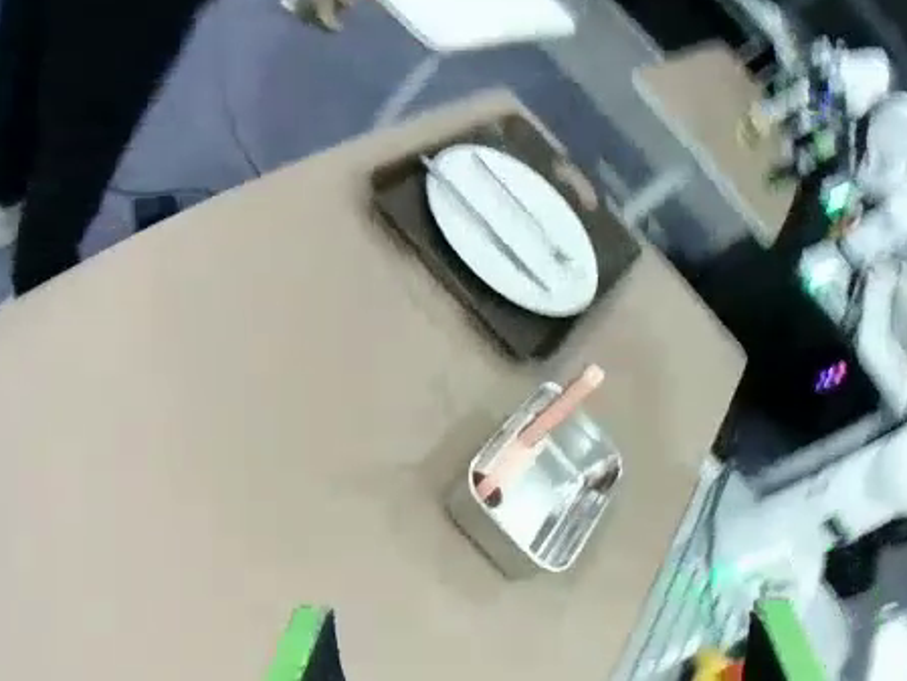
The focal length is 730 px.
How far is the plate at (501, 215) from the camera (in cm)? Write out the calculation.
True span: about 26.3 cm
Edges: (438, 153), (589, 305)
Apparent span = sqrt((589 - 438)^2 + (305 - 153)^2) = 214 px
Distance = focal length * true span / apparent span = 730 * 26.3 / 214 = 89.7 cm
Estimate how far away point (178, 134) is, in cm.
165.8
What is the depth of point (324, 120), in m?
2.031
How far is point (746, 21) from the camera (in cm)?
374.0
